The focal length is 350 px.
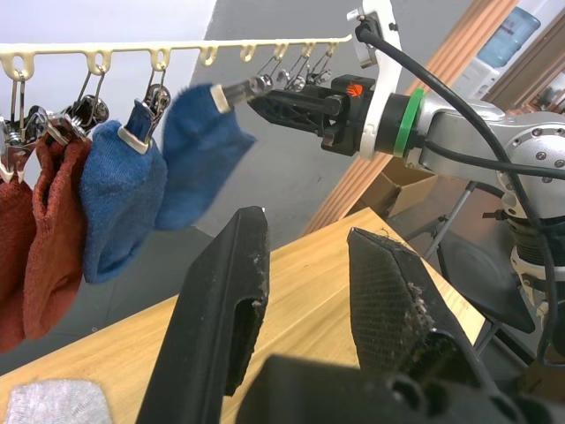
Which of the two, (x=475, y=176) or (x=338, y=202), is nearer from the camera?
(x=475, y=176)

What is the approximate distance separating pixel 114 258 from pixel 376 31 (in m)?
0.246

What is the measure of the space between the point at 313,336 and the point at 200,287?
0.407 m

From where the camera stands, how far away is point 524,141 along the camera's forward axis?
21.5cm

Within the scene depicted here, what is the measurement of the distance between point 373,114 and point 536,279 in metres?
0.179

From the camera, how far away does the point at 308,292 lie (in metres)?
0.495

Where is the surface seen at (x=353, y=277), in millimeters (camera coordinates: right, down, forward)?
(20, 18, 94)

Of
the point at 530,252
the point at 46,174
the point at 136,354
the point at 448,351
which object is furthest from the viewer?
the point at 136,354

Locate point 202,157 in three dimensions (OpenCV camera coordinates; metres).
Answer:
(-0.061, -0.043, 0.275)

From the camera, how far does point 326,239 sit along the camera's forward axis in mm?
605

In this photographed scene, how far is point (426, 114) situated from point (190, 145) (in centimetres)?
17.7

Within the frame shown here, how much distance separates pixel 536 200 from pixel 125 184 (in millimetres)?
266

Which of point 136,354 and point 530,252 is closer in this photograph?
point 530,252

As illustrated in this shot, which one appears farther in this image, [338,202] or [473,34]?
[338,202]

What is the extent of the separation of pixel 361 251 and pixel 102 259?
22.3cm

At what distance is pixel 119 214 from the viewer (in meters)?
0.233

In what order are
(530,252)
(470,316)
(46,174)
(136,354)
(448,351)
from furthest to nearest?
(470,316), (136,354), (530,252), (46,174), (448,351)

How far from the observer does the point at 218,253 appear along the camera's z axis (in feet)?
0.237

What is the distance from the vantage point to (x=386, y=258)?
0.078 meters

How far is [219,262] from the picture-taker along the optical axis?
0.069 m

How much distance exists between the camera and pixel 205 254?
0.074m

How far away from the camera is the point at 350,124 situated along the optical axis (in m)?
0.268

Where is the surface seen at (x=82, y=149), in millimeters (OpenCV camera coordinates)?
(-114, -36, 200)
